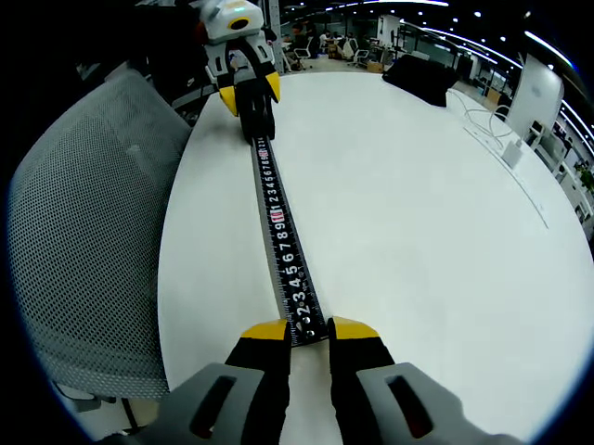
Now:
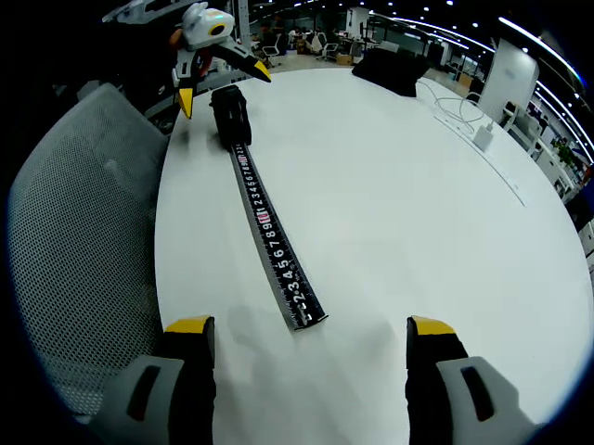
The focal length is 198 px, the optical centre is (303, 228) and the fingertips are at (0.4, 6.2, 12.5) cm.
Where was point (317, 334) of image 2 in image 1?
[317, 352]
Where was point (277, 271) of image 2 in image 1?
[283, 277]
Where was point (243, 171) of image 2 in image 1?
[262, 165]
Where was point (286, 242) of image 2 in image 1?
[297, 246]
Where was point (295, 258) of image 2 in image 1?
[305, 265]
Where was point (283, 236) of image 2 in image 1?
[295, 239]
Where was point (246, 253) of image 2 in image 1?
[253, 253]
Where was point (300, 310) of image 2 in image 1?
[302, 325]
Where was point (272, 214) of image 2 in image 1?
[287, 213]
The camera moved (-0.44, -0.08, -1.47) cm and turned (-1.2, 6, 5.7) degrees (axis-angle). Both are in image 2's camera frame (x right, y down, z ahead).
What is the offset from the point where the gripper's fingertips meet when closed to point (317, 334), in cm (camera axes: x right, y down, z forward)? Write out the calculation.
Match in image 1: (317, 352)
Lens distortion: significant, but it mostly cancels in the depth
With the camera's turn undone = (317, 352) rotated by (1.2, -6, -5.7) degrees = (308, 345)
Shift in y = 345 - 334 = 11 px
Pixels from centre = 345 - 228 = 117 px
Depth = (focal length * move down - pixels from centre * move ahead) / shift = (198 * (-0.08) - 117 * (-1.47)) / 11 = (-15.84 - (-171.99)) / 11 = 156.15 / 11 = 14.2 cm
Right of the camera: about 1.1 cm
Down from the camera: about 8.5 cm
From the fingertips = (right, down, depth) - fingertips = (1.1, 8.5, 14.2) - (0.4, 6.2, 12.5) = (0.7, 2.3, 1.7) cm
Between the fingers? no
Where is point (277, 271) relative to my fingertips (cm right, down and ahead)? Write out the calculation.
Match in image 1: (283, 277)
Lens distortion: small
With the camera's turn undone = (283, 277) rotated by (1.2, -6, -5.7) degrees = (267, 276)
Shift in x = 267 - 277 = -10 px
Pixels from centre = 267 - 303 = -36 px
Depth = (focal length * move right - pixels from centre * move ahead) / shift = (198 * (-0.44) - (-36) * (-1.47)) / (-10) = (-87.12 - 52.92) / (-10) = -140.04 / (-10) = 14.0 cm
Right of the camera = (x - centre x) * depth / focal length = (277 - 303) * 14.0 / 198 = -1.8 cm
Down from the camera = (y - centre y) * depth / focal length = (271 - 228) * 14.0 / 198 = 3.0 cm
From the fingertips = (right, down, depth) - fingertips = (-1.8, 3.0, 14.0) - (0.4, 6.2, 12.5) = (-2.2, -3.2, 1.5) cm
Between the fingers? no
